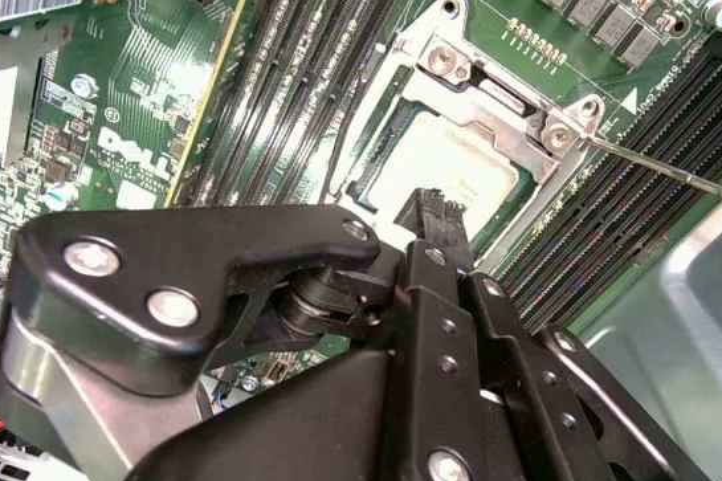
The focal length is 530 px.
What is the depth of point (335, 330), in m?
0.120
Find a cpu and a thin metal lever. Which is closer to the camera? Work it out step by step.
Cpu: at (452, 157), depth ~ 18.1 cm
Thin metal lever: at (672, 172), depth ~ 13.7 cm
Depths: 13.7 < 18.1
Closer: thin metal lever
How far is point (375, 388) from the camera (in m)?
0.086
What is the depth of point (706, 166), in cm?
18.2
